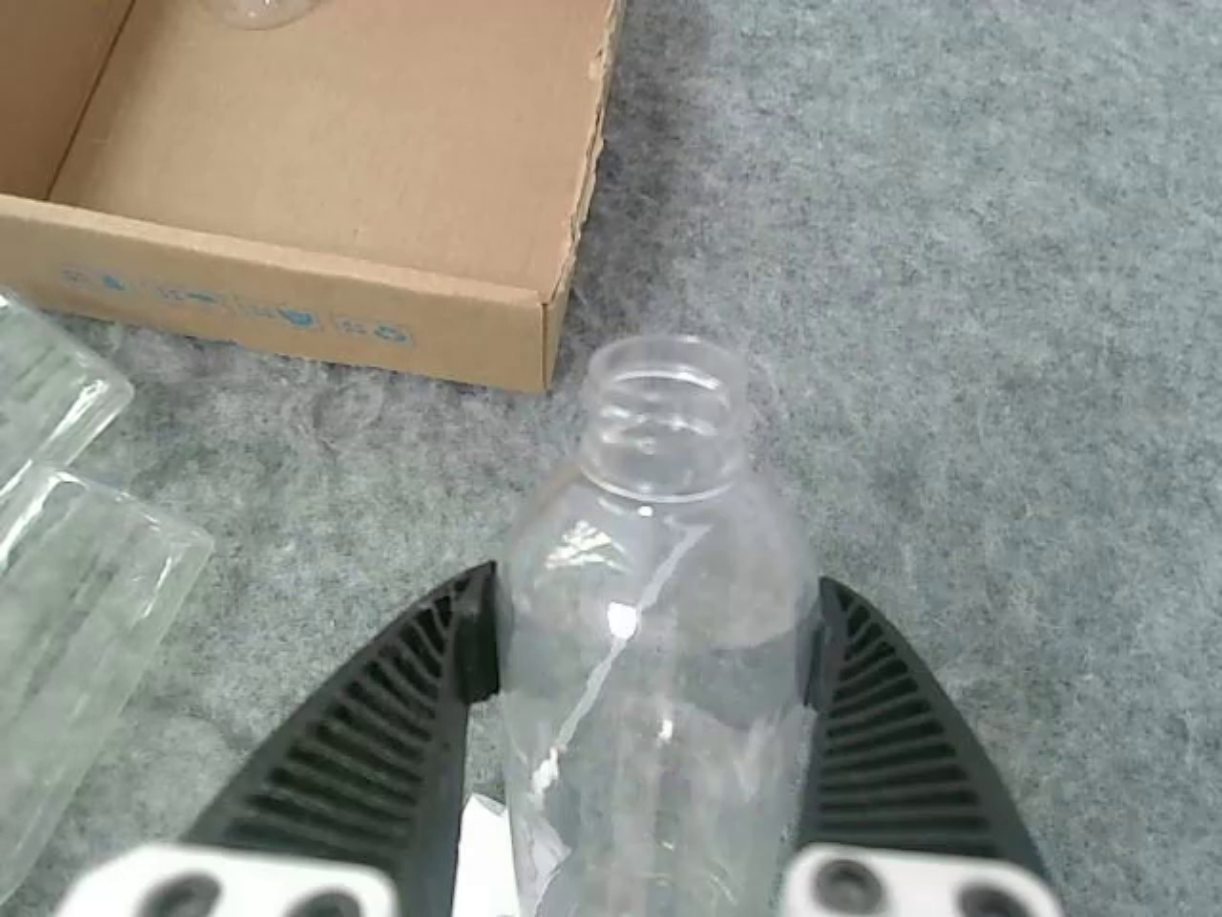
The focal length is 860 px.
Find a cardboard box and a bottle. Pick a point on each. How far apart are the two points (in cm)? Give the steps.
Cardboard box: at (354, 182), depth ≈ 26.1 cm
Bottle: at (655, 619), depth ≈ 11.9 cm
Gap across the image ≈ 13.7 cm
Depth gap = 26.1 − 11.9 = 14.2 cm
Straight-line distance = √(gap across the image² + depth gap²) = √(13.7² + 14.2²) = 19.7 cm
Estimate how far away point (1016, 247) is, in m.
0.267
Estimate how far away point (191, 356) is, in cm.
24.2
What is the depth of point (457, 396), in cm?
24.2
